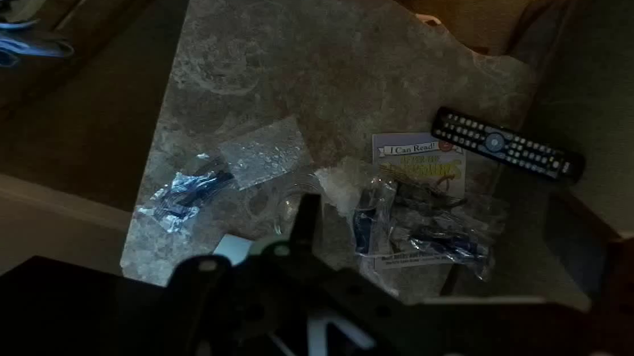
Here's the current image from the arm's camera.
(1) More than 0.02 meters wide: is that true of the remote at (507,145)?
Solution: yes
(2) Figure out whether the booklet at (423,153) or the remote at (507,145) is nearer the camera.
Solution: the remote
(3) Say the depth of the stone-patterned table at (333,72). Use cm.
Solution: 64.2 centimeters
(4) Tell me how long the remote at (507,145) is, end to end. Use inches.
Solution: 8.5 inches
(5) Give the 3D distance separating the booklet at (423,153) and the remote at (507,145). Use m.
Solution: 0.139 meters
